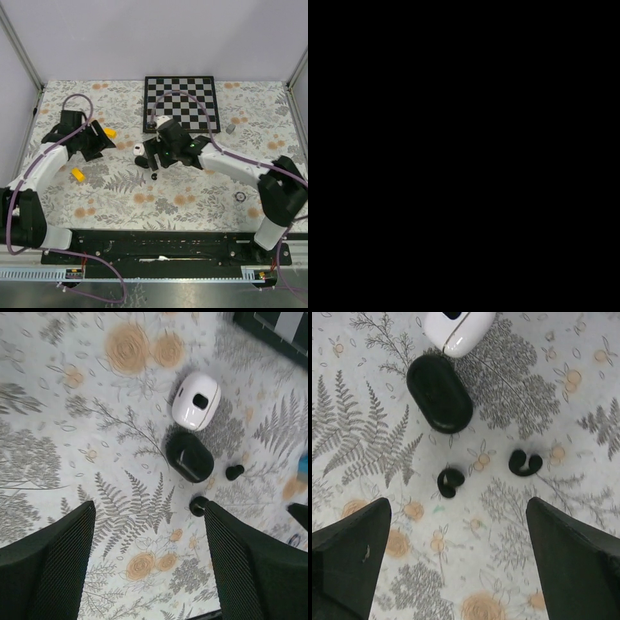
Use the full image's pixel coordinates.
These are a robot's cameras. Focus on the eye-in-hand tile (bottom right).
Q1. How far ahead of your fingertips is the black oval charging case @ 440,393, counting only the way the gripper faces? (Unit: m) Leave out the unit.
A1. 0.100

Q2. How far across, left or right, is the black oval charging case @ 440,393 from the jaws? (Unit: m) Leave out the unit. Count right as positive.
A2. -0.014

